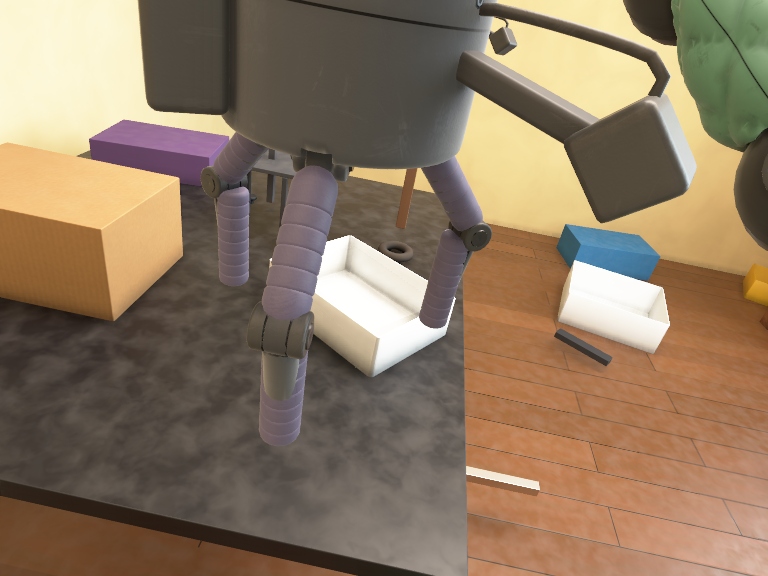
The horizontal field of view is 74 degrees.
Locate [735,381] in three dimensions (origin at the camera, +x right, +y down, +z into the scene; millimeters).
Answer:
(1676, 446, 2407)

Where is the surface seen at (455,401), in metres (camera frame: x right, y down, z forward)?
(0.121, 0.192, 0.854)

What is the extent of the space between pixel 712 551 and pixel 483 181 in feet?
8.028

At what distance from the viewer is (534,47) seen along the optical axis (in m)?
2.998

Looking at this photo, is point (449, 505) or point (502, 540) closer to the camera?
point (449, 505)

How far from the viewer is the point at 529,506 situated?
1612 mm

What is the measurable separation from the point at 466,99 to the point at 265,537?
1.949 feet

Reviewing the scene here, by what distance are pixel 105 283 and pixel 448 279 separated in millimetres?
788

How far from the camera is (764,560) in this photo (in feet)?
5.200

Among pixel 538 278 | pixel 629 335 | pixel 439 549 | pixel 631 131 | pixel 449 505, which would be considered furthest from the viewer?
pixel 538 278

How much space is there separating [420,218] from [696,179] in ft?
8.667

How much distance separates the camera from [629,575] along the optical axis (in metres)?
1.466

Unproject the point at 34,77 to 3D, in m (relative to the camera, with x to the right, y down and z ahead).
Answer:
(-1.030, -0.620, 1.487)

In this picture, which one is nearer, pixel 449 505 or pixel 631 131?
pixel 631 131

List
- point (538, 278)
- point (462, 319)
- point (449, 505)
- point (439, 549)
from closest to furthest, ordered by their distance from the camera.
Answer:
point (439, 549)
point (449, 505)
point (462, 319)
point (538, 278)

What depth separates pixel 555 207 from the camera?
346.8 centimetres

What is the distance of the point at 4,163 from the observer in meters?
0.933

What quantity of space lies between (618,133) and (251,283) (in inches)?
39.23

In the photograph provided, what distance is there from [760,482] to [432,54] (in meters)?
2.354

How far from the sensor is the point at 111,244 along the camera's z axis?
2.709ft

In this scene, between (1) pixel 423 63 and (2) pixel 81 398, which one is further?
(2) pixel 81 398

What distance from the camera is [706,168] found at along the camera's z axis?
3217mm

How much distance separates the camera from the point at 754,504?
177.4 centimetres
